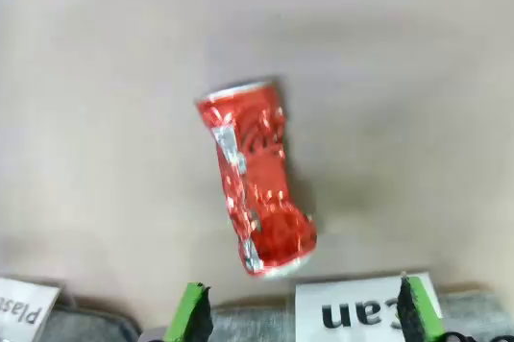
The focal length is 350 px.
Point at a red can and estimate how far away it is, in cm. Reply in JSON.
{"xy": [257, 190], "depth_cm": 21.8}
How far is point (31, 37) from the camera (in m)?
0.220
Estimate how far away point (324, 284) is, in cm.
27.5
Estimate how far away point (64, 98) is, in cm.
23.7
